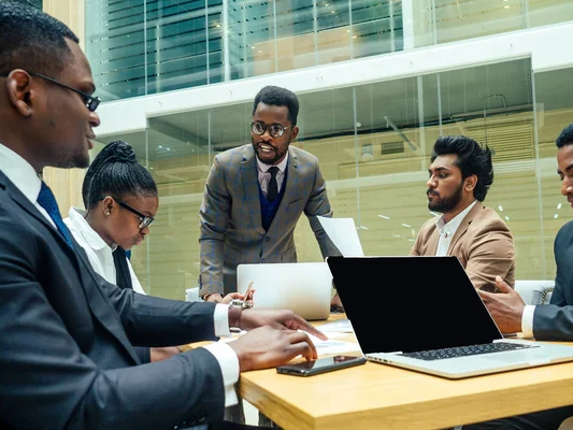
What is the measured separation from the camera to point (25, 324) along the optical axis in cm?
73

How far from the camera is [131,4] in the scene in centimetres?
844

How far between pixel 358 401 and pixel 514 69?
19.7 ft

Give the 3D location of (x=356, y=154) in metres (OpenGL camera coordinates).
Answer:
(0.85, 0.74, -6.55)

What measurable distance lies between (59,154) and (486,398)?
0.88 m

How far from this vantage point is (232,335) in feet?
5.15

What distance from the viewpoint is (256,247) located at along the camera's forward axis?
273 cm

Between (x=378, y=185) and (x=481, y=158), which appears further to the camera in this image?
(x=378, y=185)

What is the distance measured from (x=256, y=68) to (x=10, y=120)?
21.6 ft

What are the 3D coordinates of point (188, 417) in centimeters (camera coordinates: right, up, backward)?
(-15, -31, -84)

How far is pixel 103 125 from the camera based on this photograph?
26.5 ft

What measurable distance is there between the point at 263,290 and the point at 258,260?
2.79 feet

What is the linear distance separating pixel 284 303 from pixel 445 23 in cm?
549

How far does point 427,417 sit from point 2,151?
826 mm

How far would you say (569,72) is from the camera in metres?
5.59

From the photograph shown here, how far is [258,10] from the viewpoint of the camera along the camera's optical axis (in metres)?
7.52

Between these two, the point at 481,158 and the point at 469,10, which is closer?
the point at 481,158

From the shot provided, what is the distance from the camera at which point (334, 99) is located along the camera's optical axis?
6780 millimetres

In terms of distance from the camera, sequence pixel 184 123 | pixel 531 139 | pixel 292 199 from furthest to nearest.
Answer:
pixel 184 123 > pixel 531 139 > pixel 292 199

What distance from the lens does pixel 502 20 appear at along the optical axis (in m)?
6.05

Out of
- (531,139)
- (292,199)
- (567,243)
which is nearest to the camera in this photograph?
(567,243)

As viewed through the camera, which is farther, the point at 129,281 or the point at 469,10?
the point at 469,10

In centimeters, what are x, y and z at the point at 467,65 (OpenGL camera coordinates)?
(205, 170, -607)
